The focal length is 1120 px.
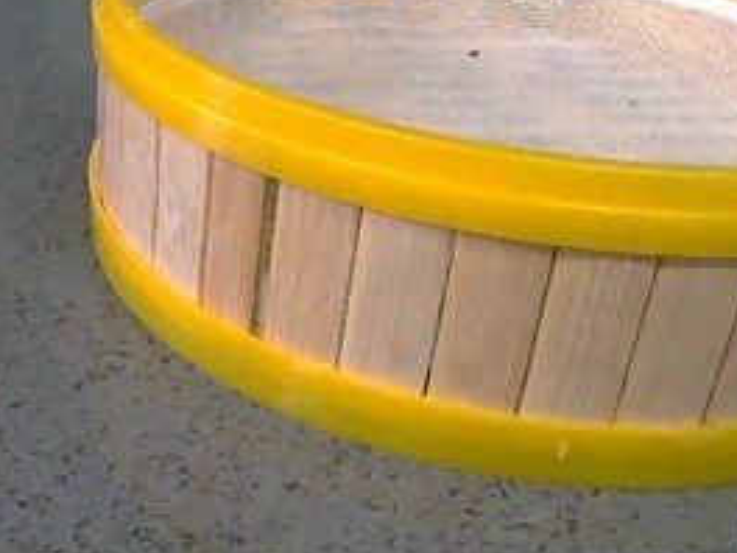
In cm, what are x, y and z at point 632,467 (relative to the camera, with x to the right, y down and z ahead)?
(5.0, 3.7, 22.5)

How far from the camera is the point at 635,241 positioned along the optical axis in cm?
19.9

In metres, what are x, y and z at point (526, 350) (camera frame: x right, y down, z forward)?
(0.028, 0.014, 0.212)

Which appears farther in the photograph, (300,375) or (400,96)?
(400,96)

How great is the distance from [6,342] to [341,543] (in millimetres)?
92

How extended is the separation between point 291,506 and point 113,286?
0.084m

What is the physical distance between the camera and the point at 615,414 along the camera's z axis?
219 millimetres

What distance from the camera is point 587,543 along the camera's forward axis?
0.214 metres

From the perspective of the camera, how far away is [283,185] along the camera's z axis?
0.689 feet

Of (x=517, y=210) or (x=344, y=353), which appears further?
(x=344, y=353)

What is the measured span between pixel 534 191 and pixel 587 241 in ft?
0.042

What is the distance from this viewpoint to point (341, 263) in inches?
8.33

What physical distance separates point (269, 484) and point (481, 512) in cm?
4.0

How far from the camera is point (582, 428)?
0.719 feet

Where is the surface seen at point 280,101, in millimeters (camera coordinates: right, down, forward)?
(-17, -32, 208)

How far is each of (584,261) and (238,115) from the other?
0.221ft

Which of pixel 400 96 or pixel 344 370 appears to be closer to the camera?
pixel 344 370

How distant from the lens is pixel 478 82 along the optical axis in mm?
345

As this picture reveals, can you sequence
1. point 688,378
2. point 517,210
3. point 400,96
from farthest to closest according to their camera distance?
point 400,96 → point 688,378 → point 517,210

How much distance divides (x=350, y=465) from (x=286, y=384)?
0.82 inches

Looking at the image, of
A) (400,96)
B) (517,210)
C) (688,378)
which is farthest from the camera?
(400,96)

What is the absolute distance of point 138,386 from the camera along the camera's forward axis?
0.236 meters

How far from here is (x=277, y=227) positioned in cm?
21.5
